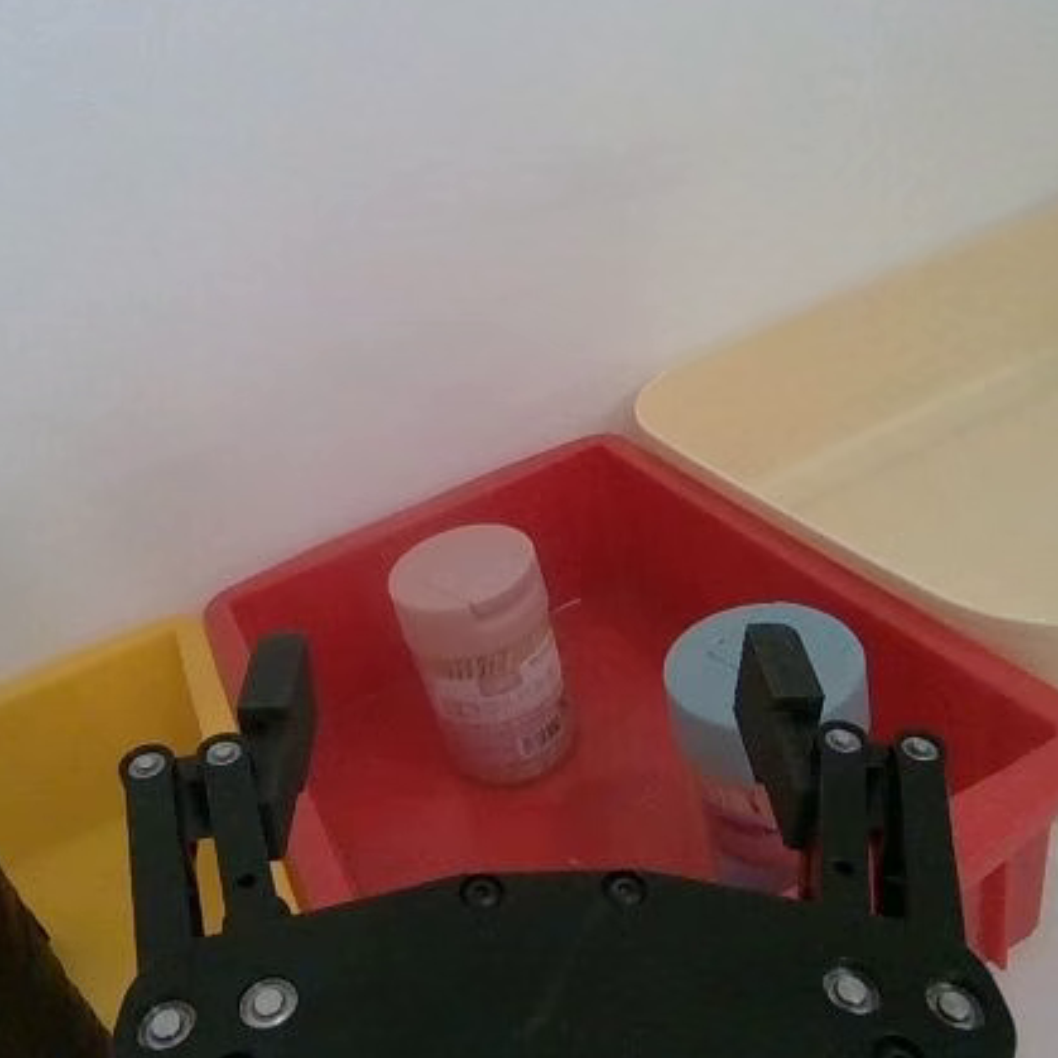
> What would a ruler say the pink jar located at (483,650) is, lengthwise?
9.2 centimeters.
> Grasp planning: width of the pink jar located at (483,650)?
4.6 centimeters.
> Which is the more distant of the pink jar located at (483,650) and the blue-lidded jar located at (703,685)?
The pink jar.
